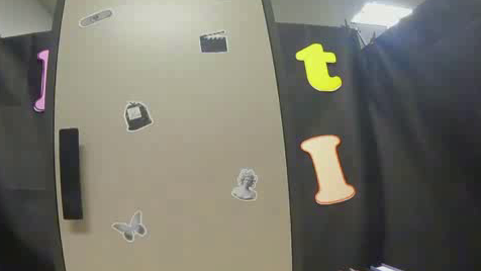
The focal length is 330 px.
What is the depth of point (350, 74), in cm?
124.9
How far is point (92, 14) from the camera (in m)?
0.449
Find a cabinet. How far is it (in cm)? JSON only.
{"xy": [174, 179], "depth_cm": 44.4}
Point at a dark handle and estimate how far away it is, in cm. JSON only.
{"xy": [70, 173], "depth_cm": 41.2}
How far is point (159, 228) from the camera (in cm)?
43.6
